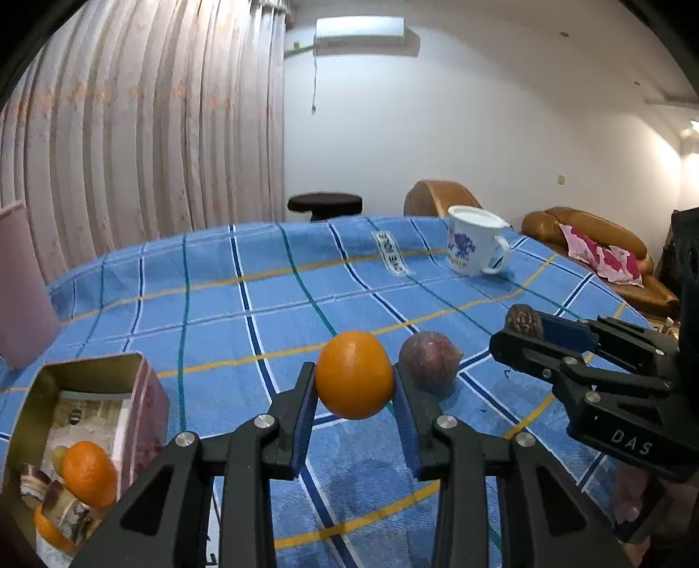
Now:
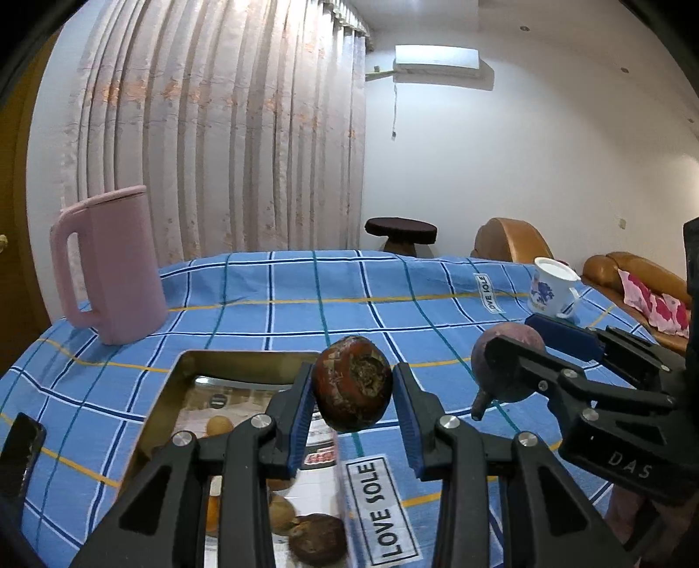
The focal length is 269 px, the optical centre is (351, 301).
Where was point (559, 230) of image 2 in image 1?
[493, 190]
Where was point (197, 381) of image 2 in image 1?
[61, 397]
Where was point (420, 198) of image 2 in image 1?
[343, 170]
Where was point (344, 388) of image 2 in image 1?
moved
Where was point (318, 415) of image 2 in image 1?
[149, 428]
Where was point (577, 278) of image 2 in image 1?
[504, 226]
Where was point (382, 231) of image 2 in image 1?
[305, 208]
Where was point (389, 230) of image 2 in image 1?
[312, 206]
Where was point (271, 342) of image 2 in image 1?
[129, 344]
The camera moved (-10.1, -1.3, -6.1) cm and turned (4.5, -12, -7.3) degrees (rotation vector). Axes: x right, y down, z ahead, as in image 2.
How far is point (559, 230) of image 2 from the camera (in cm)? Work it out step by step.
Match in image 1: (493, 190)
Lens distortion: too large to triangulate
Estimated depth ≈ 199.0 cm
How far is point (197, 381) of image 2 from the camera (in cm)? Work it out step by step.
Match in image 1: (61, 397)
Lens distortion: too large to triangulate
Estimated depth ≈ 24.0 cm
